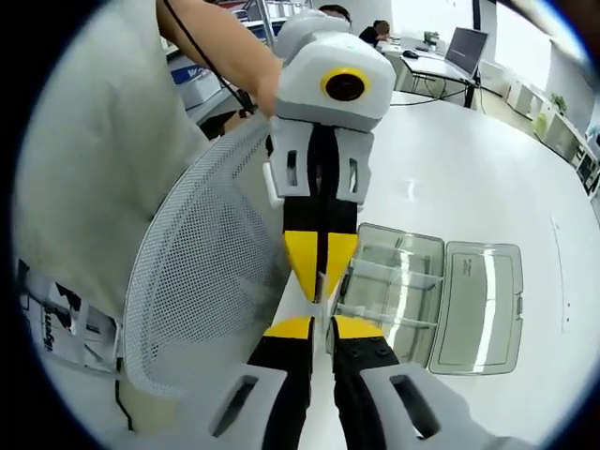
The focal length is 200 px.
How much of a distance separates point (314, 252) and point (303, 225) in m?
0.02

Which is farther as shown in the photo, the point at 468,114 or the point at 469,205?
the point at 468,114

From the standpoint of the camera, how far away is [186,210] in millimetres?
200

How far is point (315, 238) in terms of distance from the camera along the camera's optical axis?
12.2 centimetres

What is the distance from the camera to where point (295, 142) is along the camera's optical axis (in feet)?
0.42

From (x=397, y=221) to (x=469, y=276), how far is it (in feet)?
0.47

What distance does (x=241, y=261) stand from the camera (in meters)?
0.26

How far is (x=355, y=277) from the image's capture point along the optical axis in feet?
0.85

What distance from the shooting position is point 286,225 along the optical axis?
4.70 inches

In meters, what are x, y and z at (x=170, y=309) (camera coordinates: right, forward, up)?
(-0.169, 0.168, -0.094)

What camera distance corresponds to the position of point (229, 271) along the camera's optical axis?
0.24 m

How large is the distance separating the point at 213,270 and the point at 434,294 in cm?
27.7

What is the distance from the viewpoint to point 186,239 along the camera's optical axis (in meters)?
0.20

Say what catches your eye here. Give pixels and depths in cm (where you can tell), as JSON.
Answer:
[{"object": "white table", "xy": [451, 187], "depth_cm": 30.9}, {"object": "clear divider", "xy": [324, 304]}, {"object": "compartment box", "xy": [427, 296], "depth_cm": 22.0}]

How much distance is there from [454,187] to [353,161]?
11.52 inches

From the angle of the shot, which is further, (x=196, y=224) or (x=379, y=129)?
(x=379, y=129)

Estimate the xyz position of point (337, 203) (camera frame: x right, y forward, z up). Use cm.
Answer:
(1.4, 13.1, 1.6)

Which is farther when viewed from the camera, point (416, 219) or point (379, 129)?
point (379, 129)
